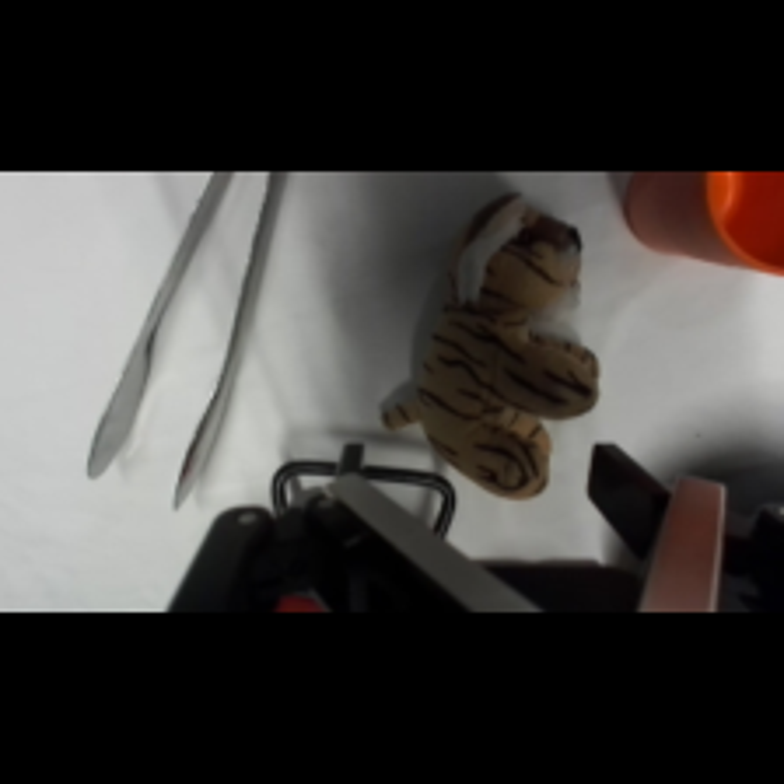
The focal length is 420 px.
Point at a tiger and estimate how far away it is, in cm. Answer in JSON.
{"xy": [484, 386], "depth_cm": 19.3}
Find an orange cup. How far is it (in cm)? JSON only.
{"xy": [736, 218], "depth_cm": 21.8}
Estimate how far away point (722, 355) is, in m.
0.24
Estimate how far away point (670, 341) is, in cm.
24.3
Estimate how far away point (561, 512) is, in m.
0.27
